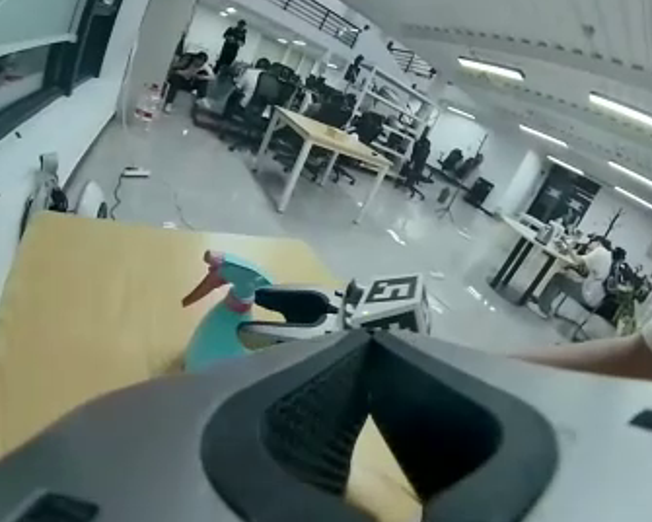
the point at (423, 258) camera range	3.1 metres
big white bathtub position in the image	not in view
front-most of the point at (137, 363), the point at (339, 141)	the point at (137, 363)
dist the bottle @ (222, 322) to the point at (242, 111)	3.7 metres
